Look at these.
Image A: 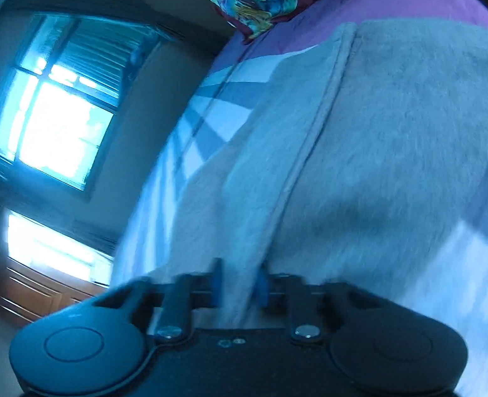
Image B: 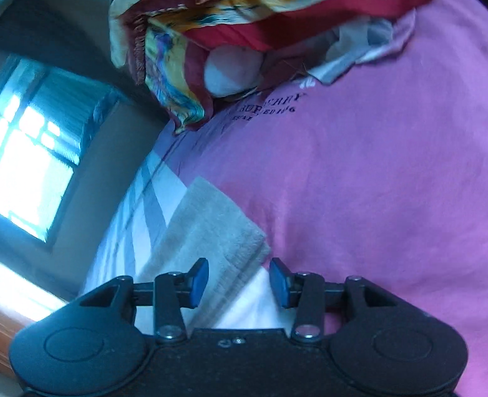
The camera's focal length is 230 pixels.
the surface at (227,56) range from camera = 0.26 meters.
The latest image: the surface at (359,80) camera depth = 0.15 meters.
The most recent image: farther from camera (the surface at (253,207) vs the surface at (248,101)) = The surface at (248,101).
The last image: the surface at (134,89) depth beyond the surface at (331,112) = 1.46 meters.
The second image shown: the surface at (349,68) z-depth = 0.17 meters.
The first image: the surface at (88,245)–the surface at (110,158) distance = 0.82 meters.
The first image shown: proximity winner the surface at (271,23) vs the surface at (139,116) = The surface at (271,23).
